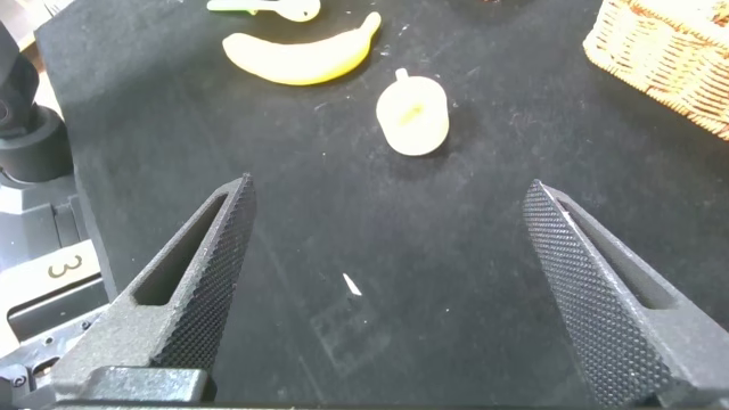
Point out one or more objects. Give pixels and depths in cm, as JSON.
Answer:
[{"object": "banana", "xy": [303, 57], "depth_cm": 36.7}, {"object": "small cream cup", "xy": [415, 114], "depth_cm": 29.5}]

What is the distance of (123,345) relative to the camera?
73mm

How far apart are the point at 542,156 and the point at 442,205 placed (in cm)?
8.5

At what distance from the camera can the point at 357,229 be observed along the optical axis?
307 mm

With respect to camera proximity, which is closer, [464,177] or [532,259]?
[532,259]

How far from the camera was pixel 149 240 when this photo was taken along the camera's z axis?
37.1cm

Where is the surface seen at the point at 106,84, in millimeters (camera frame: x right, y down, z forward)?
(-344, -167, 493)

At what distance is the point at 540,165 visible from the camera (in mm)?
282

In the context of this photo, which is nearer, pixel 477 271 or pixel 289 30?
pixel 477 271

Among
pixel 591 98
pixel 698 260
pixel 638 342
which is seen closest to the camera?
pixel 638 342

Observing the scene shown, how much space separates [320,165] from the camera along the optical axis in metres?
0.34

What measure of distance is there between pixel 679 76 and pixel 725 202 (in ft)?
0.29

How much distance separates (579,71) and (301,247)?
0.27 meters

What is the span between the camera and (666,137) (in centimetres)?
26.2

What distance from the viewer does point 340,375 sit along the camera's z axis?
0.27 m

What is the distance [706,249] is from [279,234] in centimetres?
30.5

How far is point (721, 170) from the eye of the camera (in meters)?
0.24

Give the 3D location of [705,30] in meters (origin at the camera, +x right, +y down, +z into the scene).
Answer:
(0.204, -0.106, 0.218)
